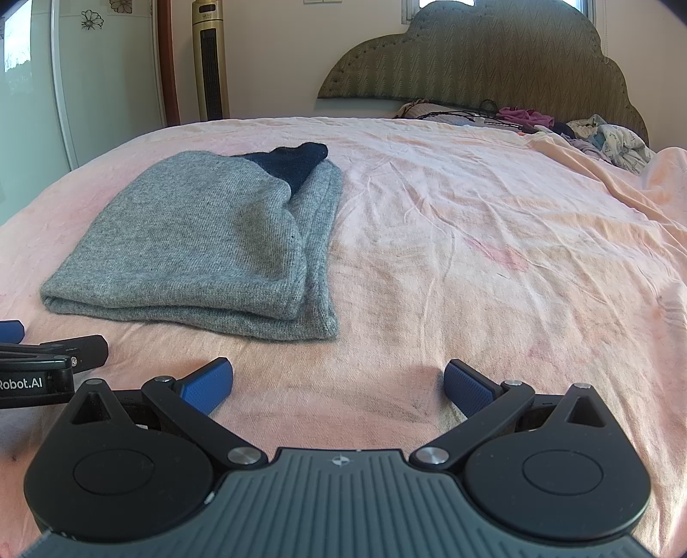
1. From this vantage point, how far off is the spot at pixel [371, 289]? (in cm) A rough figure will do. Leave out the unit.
18
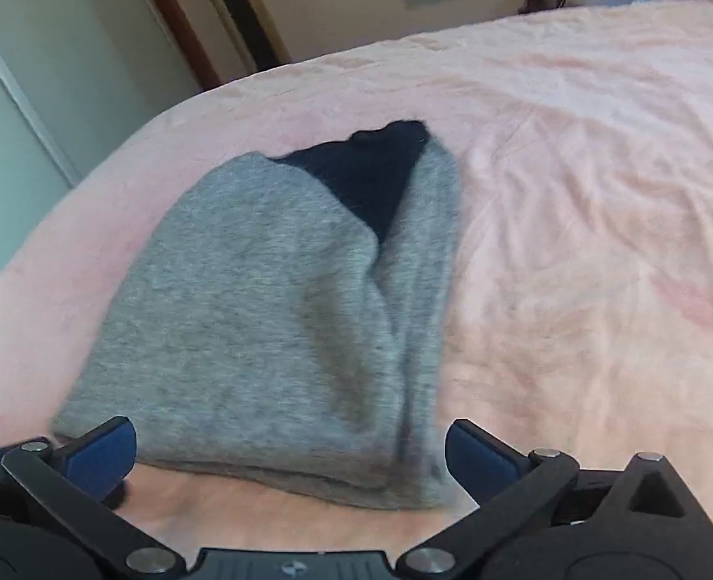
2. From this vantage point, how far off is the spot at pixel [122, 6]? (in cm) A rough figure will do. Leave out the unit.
114
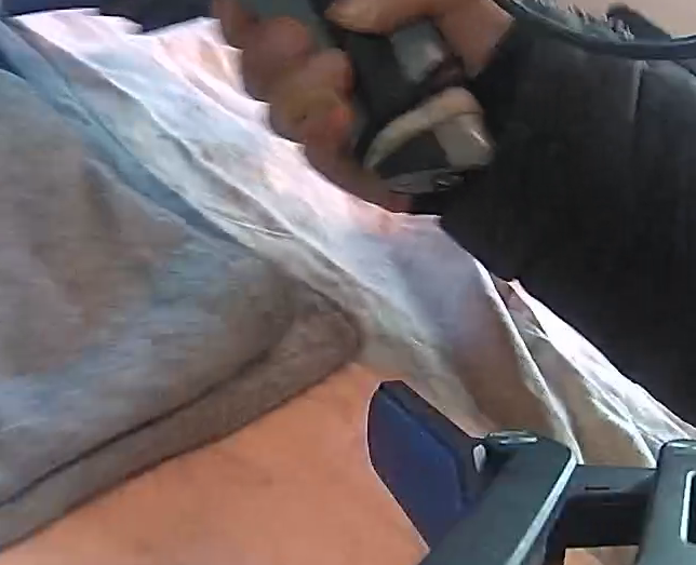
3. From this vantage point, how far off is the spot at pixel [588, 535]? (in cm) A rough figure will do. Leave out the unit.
10
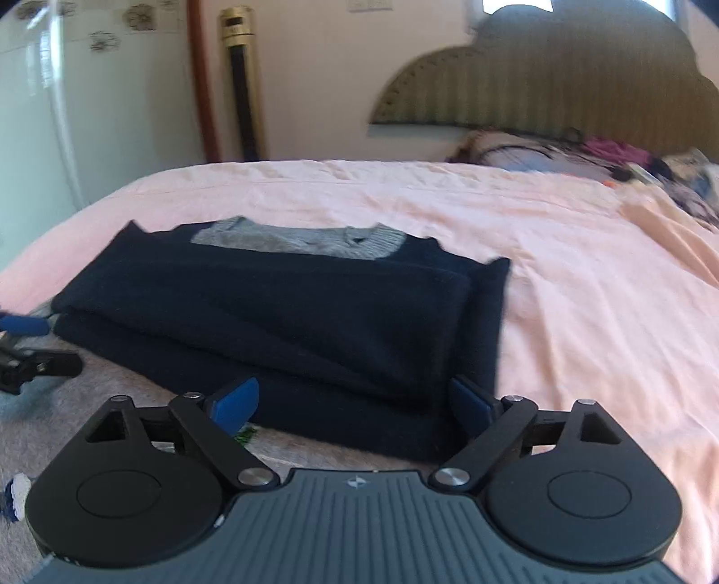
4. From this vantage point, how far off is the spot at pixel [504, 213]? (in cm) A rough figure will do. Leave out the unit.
33
